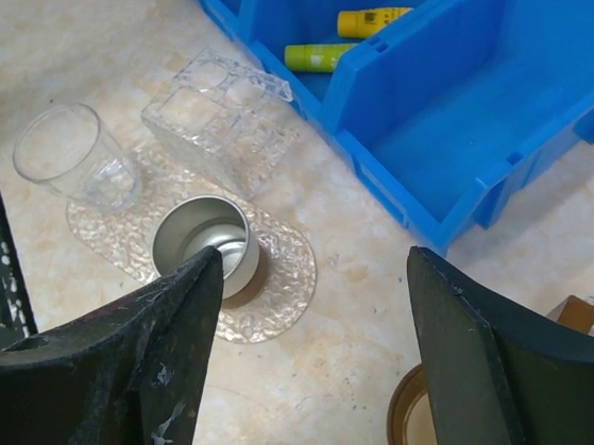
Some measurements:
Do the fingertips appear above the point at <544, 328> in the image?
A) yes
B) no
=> A
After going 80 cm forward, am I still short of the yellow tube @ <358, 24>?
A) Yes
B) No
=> B
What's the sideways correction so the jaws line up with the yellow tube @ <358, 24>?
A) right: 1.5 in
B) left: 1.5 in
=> A
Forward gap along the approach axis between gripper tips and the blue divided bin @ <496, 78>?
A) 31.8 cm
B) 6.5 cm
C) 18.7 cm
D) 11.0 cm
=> A
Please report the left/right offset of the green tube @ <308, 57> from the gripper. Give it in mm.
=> Left: 18 mm
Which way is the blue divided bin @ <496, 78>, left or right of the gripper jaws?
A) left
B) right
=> B
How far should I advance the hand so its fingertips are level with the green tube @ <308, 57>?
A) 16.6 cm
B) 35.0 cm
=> B
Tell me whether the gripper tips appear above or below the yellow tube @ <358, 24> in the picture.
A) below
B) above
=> A
